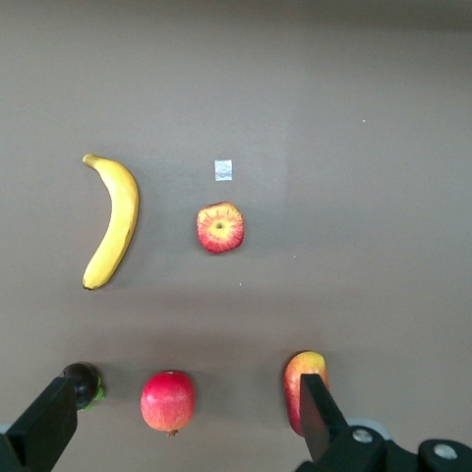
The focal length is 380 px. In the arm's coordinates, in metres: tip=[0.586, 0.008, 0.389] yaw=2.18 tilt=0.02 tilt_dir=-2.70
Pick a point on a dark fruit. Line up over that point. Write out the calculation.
Dark fruit: pixel (86, 380)
Spot straight below the gripper: (207, 263)
Offset right in the picture: about -0.171 m
Offset up in the picture: about -0.155 m
Picture right, in the arm's axes = (cos(yaw), sin(yaw)) = (cos(2.18), sin(2.18)) = (-0.572, 0.820)
Picture up, in the arm's axes = (-sin(yaw), cos(yaw)) = (-0.820, -0.572)
Move = offset right * picture right + offset up * picture up = -0.171 * (-0.572, 0.820) + (-0.155) * (-0.820, -0.572) = (0.225, -0.052) m
Goal = tip + move = (0.586, 0.008) + (0.225, -0.052) = (0.811, -0.044) m
Distance to move = sqrt(0.225^2 + (-0.052)^2) = 0.231 m
Lined up before moving (within 0.02 m)? 0.231 >= 0.02, so no
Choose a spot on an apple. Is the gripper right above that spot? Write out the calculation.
Apple: pixel (220, 226)
Spot straight below the gripper: (207, 263)
Offset right in the picture: about 0.020 m
Offset up in the picture: about 0.055 m
Picture right, in the arm's axes = (cos(yaw), sin(yaw)) = (cos(2.18), sin(2.18)) = (-0.572, 0.820)
Picture up, in the arm's axes = (-sin(yaw), cos(yaw)) = (-0.820, -0.572)
Move = offset right * picture right + offset up * picture up = 0.020 * (-0.572, 0.820) + 0.055 * (-0.820, -0.572) = (-0.057, -0.015) m
Goal = tip + move = (0.586, 0.008) + (-0.057, -0.015) = (0.529, -0.007) m
Distance to move = sqrt((-0.057)^2 + (-0.015)^2) = 0.059 m
Lined up (within 0.02 m)? 0.059 >= 0.02, so no
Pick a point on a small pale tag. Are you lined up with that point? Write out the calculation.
Small pale tag: pixel (223, 170)
Spot straight below the gripper: (207, 263)
Offset right in the picture: about 0.027 m
Offset up in the picture: about 0.135 m
Picture right, in the arm's axes = (cos(yaw), sin(yaw)) = (cos(2.18), sin(2.18)) = (-0.572, 0.820)
Picture up, in the arm's axes = (-sin(yaw), cos(yaw)) = (-0.820, -0.572)
Move = offset right * picture right + offset up * picture up = 0.027 * (-0.572, 0.820) + 0.135 * (-0.820, -0.572) = (-0.126, -0.055) m
Goal = tip + move = (0.586, 0.008) + (-0.126, -0.055) = (0.460, -0.047) m
Distance to move = sqrt((-0.126)^2 + (-0.055)^2) = 0.137 m
Lined up (within 0.02 m)? 0.137 >= 0.02, so no
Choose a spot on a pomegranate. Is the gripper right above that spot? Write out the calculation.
Pomegranate: pixel (167, 399)
Spot straight below the gripper: (207, 263)
Offset right in the picture: about -0.055 m
Offset up in the picture: about -0.173 m
Picture right, in the arm's axes = (cos(yaw), sin(yaw)) = (cos(2.18), sin(2.18)) = (-0.572, 0.820)
Picture up, in the arm's axes = (-sin(yaw), cos(yaw)) = (-0.820, -0.572)
Move = offset right * picture right + offset up * picture up = -0.055 * (-0.572, 0.820) + (-0.173) * (-0.820, -0.572) = (0.173, 0.054) m
Goal = tip + move = (0.586, 0.008) + (0.173, 0.054) = (0.759, 0.062) m
Distance to move = sqrt(0.173^2 + 0.054^2) = 0.181 m
Lined up (within 0.02 m)? 0.181 >= 0.02, so no
